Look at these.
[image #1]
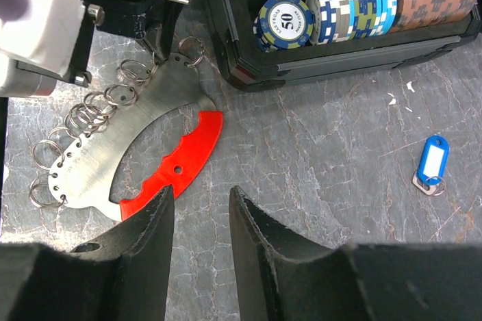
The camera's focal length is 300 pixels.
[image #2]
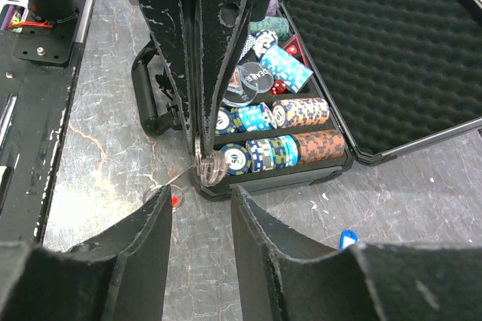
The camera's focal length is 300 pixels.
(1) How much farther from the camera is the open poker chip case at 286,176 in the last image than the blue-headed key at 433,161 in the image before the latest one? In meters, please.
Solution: 0.079 m
